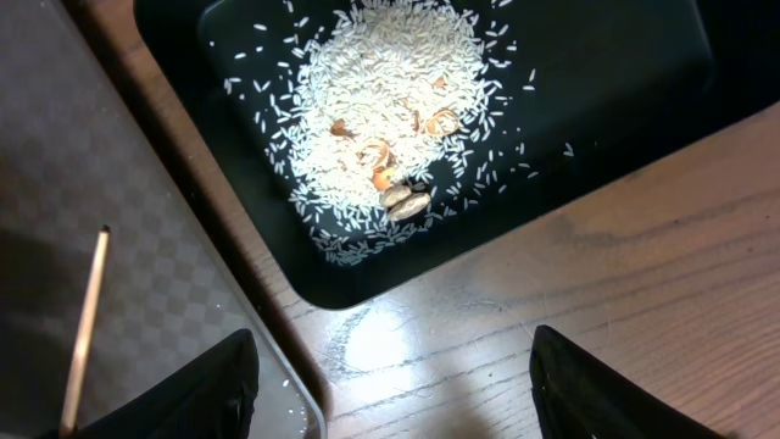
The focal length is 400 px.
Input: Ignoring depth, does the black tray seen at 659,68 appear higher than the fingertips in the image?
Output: yes
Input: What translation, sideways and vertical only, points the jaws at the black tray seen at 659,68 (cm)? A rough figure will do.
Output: 15 to the right and 6 up
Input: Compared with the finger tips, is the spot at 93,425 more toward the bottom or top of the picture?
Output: bottom
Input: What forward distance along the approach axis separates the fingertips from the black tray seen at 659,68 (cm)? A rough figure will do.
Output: 16
